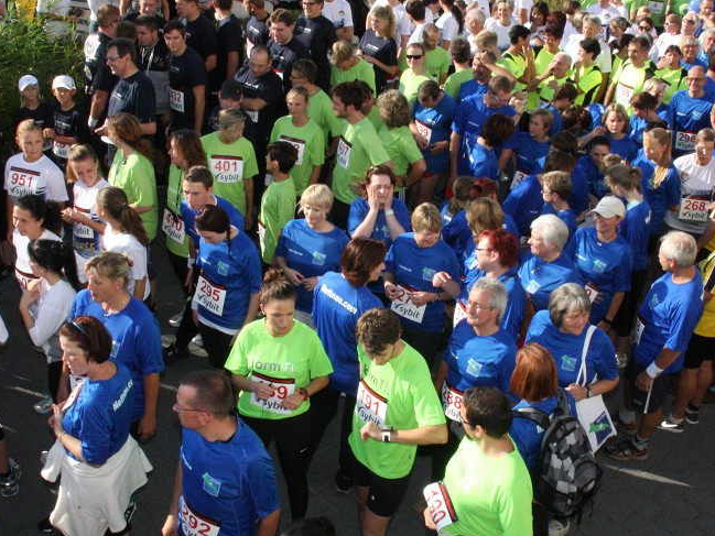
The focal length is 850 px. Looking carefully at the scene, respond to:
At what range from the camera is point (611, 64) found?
410 inches

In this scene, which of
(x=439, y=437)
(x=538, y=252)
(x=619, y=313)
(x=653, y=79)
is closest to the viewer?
(x=439, y=437)

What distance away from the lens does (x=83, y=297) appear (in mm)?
5005

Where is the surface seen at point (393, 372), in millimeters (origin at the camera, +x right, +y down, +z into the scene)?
(188, 539, 4392)

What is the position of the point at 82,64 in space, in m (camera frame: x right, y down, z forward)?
(-3.13, -2.32, 9.83)

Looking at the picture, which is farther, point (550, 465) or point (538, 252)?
point (538, 252)

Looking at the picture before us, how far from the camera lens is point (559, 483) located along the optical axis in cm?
429

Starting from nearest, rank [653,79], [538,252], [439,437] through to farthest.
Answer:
[439,437] → [538,252] → [653,79]

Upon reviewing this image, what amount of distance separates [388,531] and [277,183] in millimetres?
2634

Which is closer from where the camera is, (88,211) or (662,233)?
(88,211)

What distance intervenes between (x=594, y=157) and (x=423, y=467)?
126 inches

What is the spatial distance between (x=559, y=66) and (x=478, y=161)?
223 cm

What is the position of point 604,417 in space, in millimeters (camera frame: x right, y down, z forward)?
(1472, 893, 5043)

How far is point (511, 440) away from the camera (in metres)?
3.94

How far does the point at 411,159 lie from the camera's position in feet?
24.0

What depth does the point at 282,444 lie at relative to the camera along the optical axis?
482 cm

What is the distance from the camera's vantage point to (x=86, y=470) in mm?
4289

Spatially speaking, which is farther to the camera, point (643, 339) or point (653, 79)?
point (653, 79)

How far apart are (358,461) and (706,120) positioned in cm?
587

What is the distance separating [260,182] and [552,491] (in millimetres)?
5830

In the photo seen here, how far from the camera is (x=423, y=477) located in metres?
6.11

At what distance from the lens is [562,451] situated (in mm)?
4295

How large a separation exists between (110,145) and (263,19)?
257 cm
